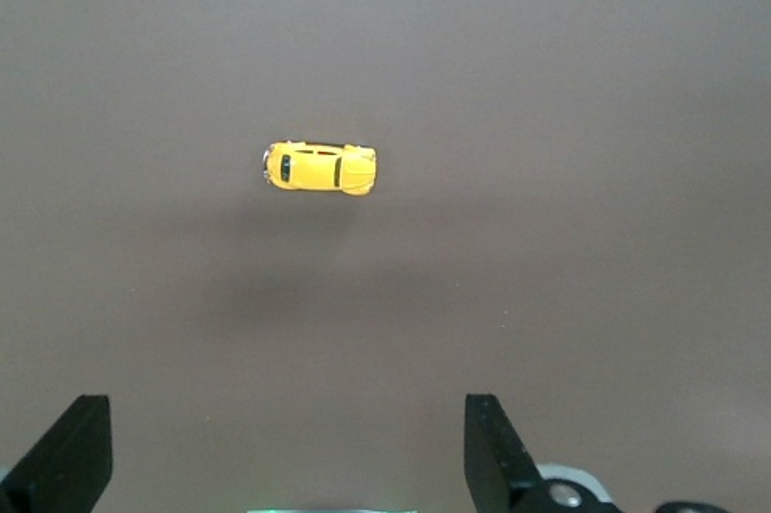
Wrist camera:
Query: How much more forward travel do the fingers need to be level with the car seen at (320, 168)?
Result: 40.8 cm.
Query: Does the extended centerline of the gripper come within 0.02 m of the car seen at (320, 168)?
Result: No.
